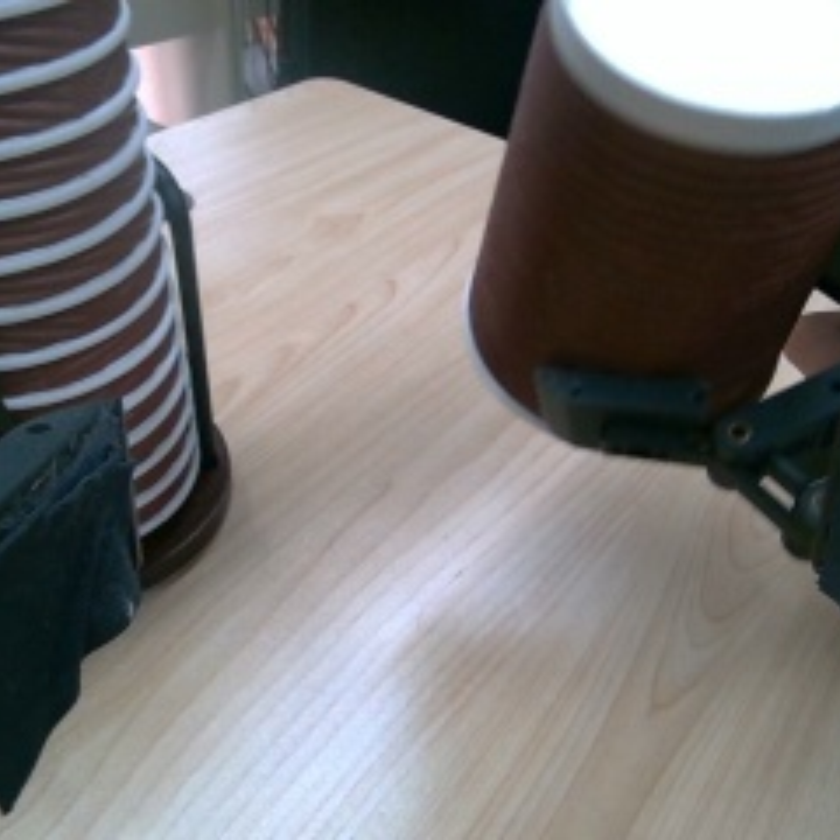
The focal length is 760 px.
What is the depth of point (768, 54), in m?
0.128
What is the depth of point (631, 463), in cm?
33.3
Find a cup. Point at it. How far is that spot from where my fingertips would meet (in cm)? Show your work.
Where the fingertips would meet: pixel (466, 434), depth ≈ 11.2 cm
Cup: pixel (712, 110), depth ≈ 12.4 cm
Forward = object depth − fingertip depth = 12.4 − 11.2 = 1.2 cm
Right of the fingertips ≈ 4.1 cm
Down from the fingertips ≈ -5.3 cm
Straight-line distance = √(forward² + right² + down²) = √(1.2² + 4.1² + (-5.3)²) = 6.8 cm
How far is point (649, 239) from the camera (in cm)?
14.5
